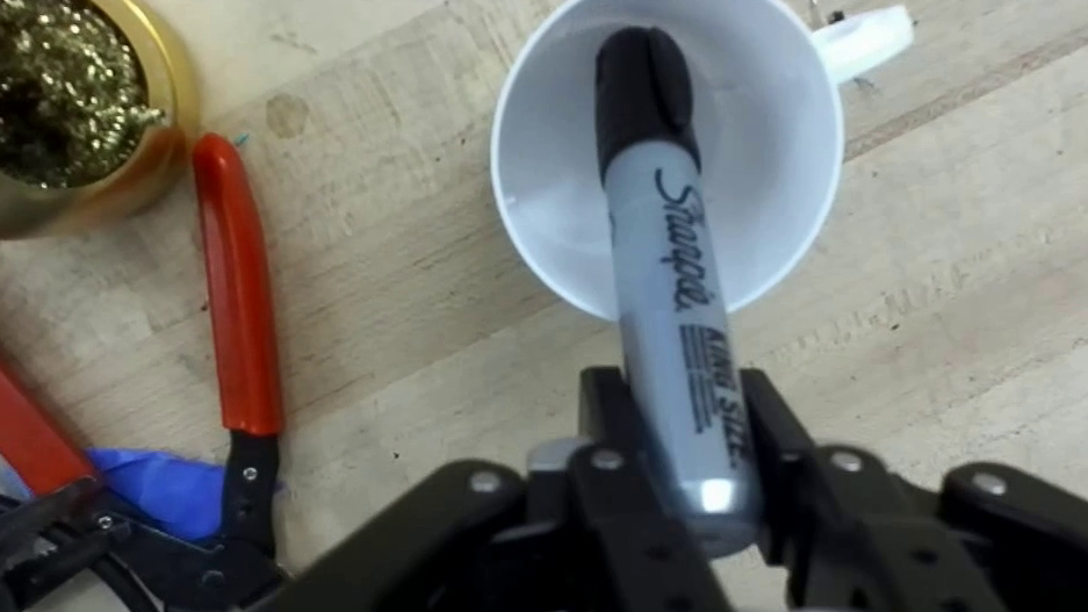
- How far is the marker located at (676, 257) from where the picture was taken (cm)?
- 17 cm from the camera.
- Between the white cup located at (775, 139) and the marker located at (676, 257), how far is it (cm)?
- It's about 5 cm.
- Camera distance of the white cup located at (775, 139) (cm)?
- 19 cm or so.
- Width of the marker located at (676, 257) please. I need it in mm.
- That'd be about 20 mm.
